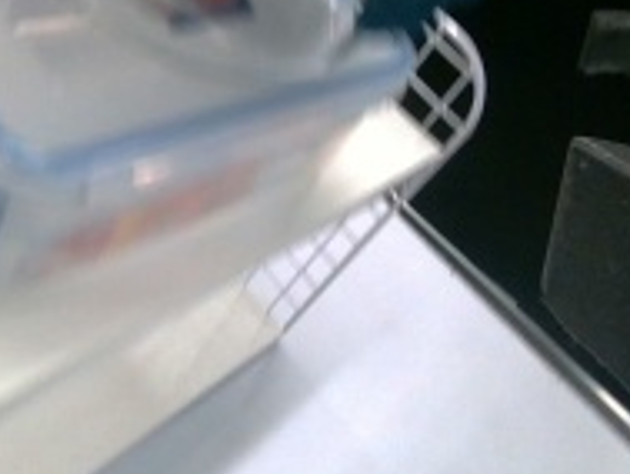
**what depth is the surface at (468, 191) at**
approx. 118.8 cm

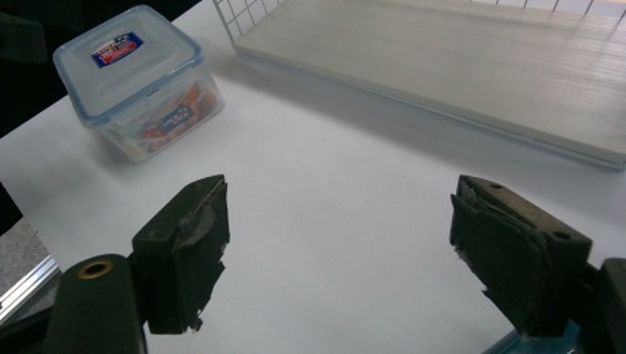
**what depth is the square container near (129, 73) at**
approx. 30.0 cm

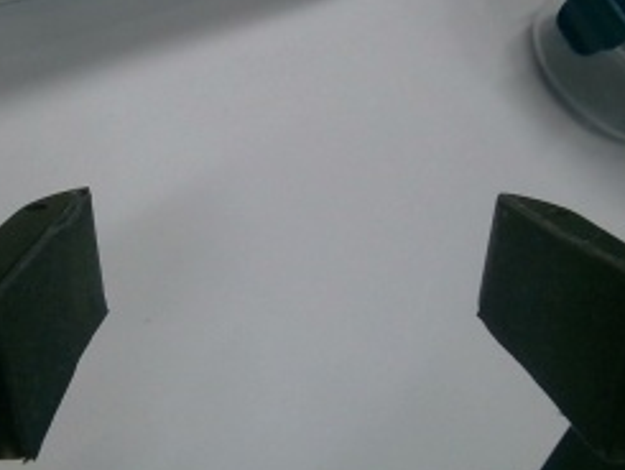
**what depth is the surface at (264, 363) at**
approx. 20.5 cm

